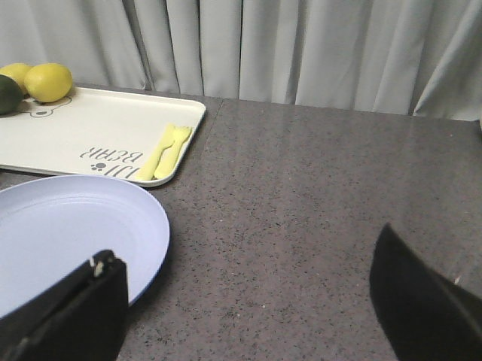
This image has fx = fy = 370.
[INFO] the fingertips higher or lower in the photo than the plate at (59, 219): lower
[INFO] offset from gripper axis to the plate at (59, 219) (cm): 20.7 to the left / 12.8 down
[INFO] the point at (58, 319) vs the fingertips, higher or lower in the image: lower
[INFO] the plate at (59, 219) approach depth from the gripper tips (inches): 10.9
